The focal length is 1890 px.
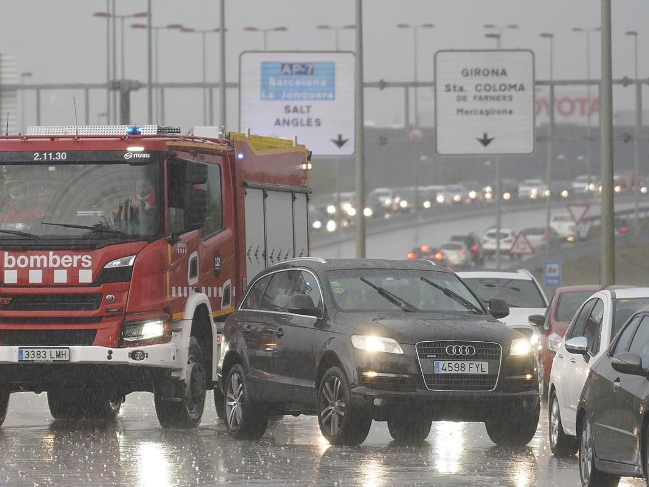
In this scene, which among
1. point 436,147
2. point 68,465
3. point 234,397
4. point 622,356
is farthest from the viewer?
point 436,147

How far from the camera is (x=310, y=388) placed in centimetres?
1825

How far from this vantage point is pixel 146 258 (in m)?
19.4

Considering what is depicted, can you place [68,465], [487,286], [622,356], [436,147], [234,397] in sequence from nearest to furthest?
[622,356]
[68,465]
[234,397]
[487,286]
[436,147]

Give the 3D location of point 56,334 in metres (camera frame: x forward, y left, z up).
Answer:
(19.62, 2.80, -0.95)

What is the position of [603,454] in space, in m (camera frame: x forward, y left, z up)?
(13.68, -2.01, -1.52)

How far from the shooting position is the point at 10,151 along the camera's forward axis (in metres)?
19.8

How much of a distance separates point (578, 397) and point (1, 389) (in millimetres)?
7006

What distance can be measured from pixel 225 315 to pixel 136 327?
2250mm

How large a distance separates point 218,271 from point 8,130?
2830 millimetres

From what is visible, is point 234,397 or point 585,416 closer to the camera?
point 585,416

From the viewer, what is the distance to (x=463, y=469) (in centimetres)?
1580

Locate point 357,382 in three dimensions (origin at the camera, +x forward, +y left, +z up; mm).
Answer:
(17363, -306, -1276)

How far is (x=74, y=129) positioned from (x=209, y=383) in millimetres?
3238

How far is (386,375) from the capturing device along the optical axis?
17326 millimetres

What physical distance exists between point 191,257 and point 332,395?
305 centimetres

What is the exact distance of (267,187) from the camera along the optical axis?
914 inches

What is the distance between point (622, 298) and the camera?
61.3 ft

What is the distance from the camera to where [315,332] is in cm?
1830

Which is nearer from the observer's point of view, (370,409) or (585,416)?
(585,416)

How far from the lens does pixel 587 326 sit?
718 inches

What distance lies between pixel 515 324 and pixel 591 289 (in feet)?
4.13

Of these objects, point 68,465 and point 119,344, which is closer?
point 68,465
